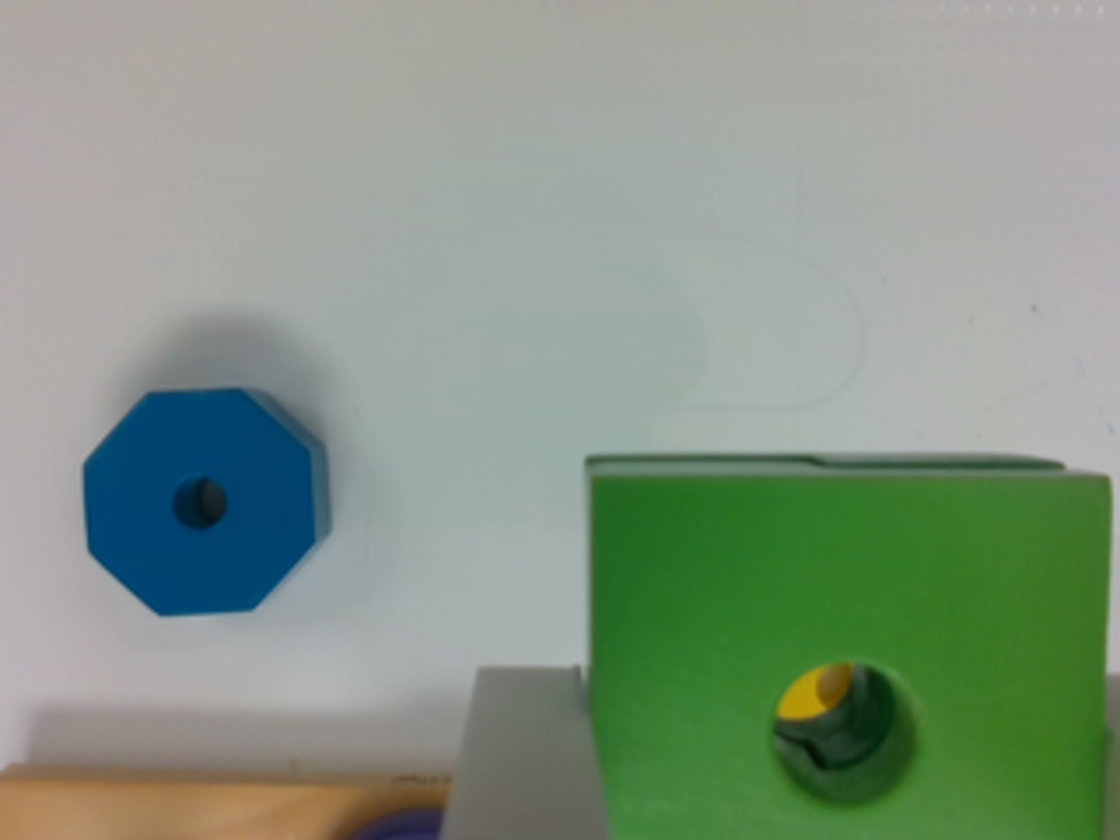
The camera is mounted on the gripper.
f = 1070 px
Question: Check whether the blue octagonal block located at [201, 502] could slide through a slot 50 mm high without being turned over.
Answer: Yes

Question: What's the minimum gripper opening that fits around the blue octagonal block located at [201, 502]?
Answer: 71 mm

